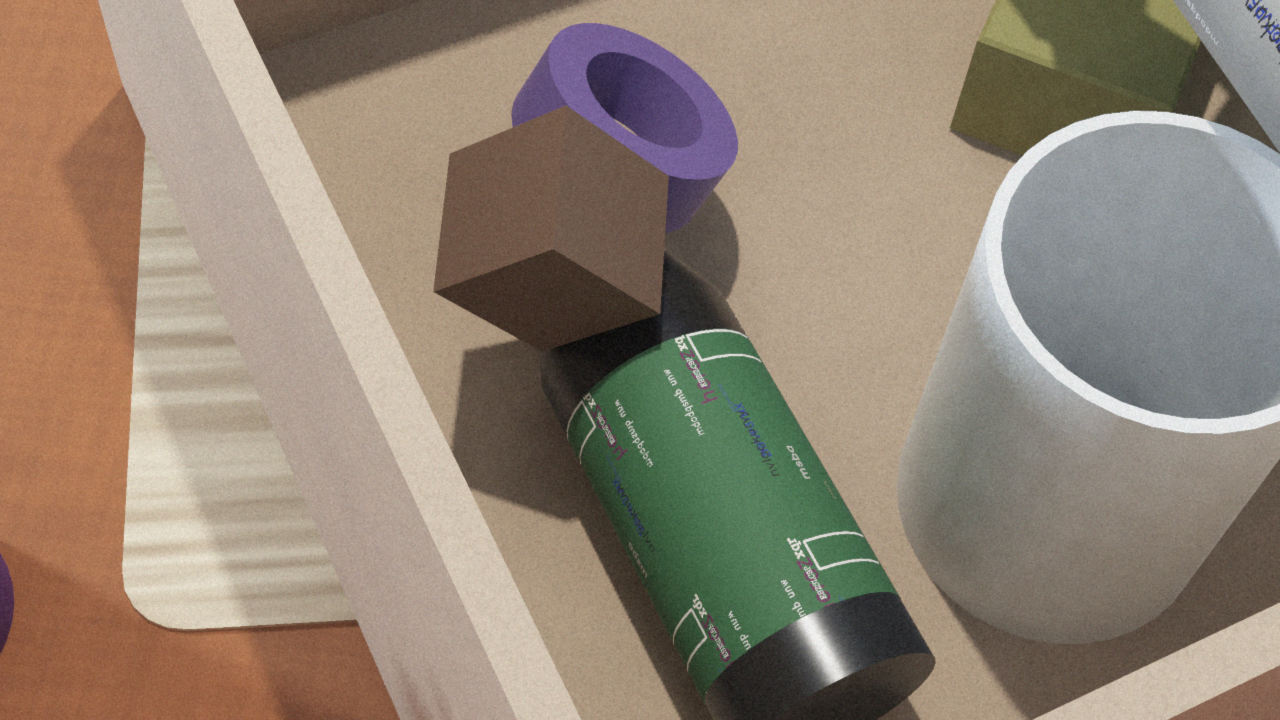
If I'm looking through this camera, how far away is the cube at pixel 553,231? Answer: Its depth is about 39.8 cm.
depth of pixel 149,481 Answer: Looks like 46.1 cm.
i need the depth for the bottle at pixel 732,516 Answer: I'd say 40.8 cm.
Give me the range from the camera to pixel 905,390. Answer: Around 48.1 cm.
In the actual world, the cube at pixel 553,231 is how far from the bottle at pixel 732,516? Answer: roughly 7.1 cm
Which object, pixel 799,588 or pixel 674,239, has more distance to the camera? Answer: Pixel 674,239 lies farther out.
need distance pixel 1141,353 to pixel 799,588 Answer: They're about 11.8 cm apart.
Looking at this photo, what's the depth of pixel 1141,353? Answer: Close to 46.3 cm.
